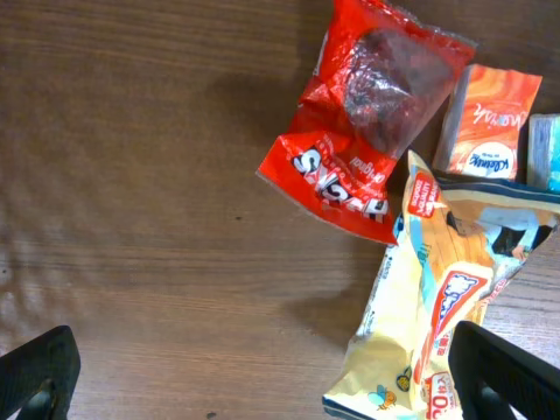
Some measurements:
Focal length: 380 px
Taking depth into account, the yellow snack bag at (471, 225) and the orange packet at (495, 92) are 9.1 cm apart.
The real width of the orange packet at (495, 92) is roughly 4.8 cm.
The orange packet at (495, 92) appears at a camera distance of 25.0 cm.
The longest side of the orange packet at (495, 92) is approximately 7.1 cm.
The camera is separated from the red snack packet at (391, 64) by 24.0 cm.
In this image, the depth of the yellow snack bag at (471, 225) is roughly 24.1 cm.
